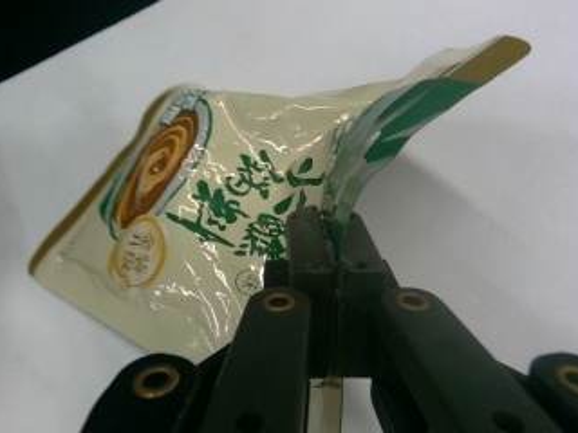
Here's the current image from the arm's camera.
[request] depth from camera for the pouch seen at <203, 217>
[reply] Approximately 15.3 cm.
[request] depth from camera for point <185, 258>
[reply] Approximately 14.3 cm.
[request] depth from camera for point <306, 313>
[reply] Approximately 7.0 cm.
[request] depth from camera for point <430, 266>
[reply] Approximately 13.7 cm.
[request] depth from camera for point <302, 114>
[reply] Approximately 17.4 cm.
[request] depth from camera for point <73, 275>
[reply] Approximately 16.7 cm.
